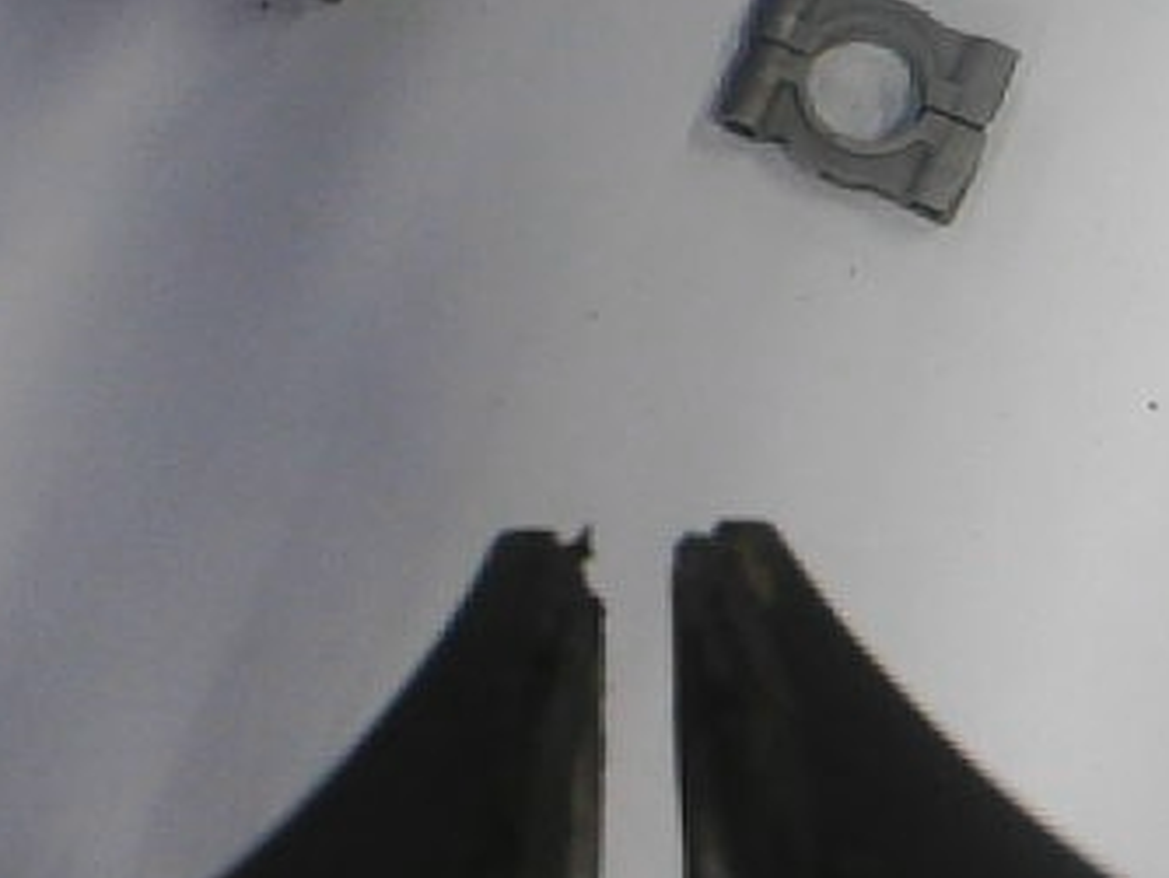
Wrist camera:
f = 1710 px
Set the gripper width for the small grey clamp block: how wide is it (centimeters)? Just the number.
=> 5.2
